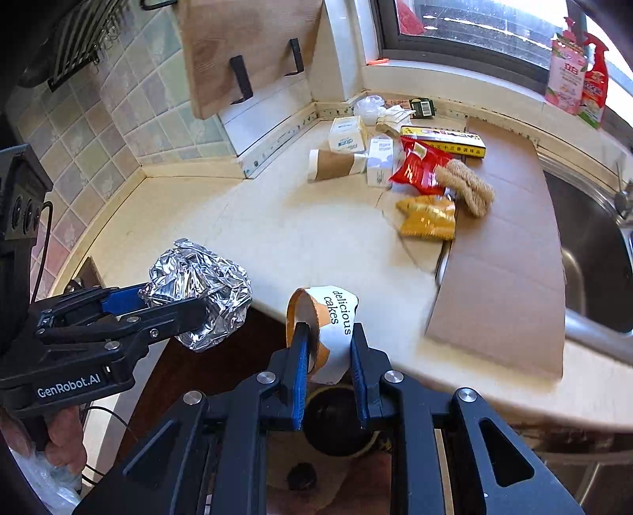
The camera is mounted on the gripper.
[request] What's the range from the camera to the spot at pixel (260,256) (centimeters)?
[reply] 30.7 centimeters
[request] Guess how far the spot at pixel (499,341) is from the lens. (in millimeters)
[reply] 189 millimeters
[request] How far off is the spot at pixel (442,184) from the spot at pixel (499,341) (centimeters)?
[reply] 19.5 centimeters
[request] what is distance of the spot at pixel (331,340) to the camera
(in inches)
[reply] 4.3 inches
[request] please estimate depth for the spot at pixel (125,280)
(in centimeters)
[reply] 34.9 centimeters
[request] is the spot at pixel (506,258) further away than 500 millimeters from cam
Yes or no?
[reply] No
